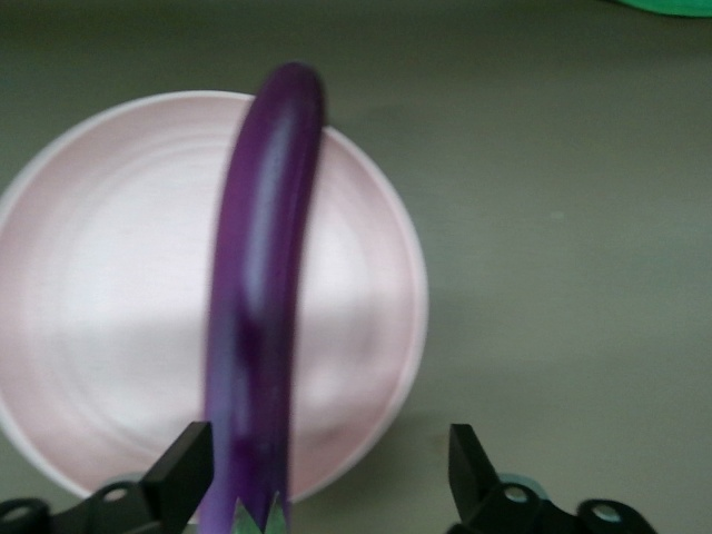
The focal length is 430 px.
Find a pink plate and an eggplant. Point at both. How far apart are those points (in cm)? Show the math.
Pink plate: at (107, 217), depth: about 20.9 cm
Eggplant: at (273, 164), depth: about 18.3 cm
Offset across the image: about 8.8 cm
Depth offset = 20.9 - 18.3 = 2.6 cm
Straight-line distance = sqrt(offset across the image^2 + depth offset^2) = sqrt(8.8^2 + 2.6^2) = 9.2 cm
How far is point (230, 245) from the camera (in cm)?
18.2
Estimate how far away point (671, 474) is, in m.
0.249
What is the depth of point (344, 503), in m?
0.222
